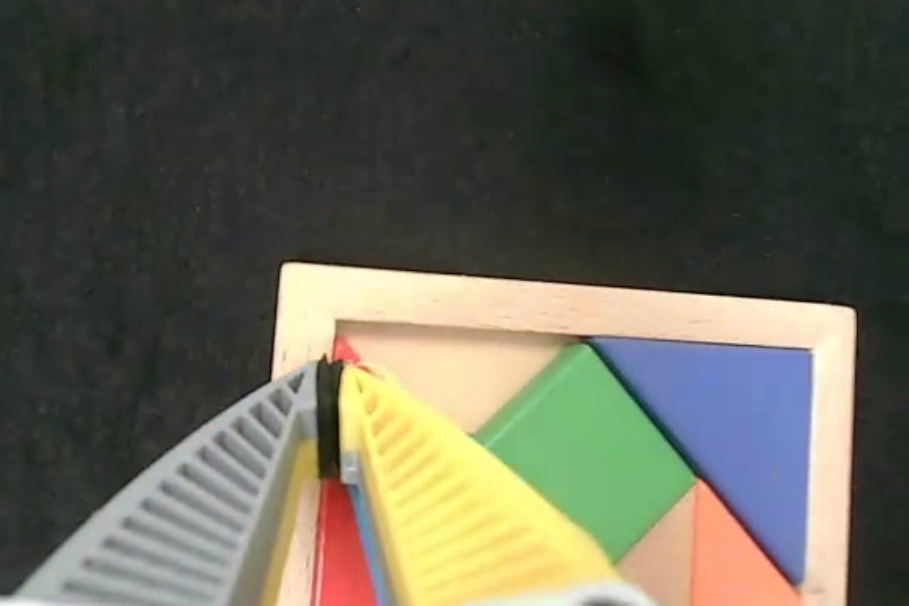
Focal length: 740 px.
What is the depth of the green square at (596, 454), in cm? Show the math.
Physical span ≈ 3.7 cm
Edges: (527, 387), (660, 517)
Apparent span = √((660 − 527)² + (517 − 387)²) = 186 px
Depth = focal length × physical span ÷ apparent span = 740 × 3.7 ÷ 186 = 14.7 cm
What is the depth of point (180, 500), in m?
0.093
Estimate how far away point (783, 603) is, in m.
0.152
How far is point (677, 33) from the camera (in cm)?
16.1
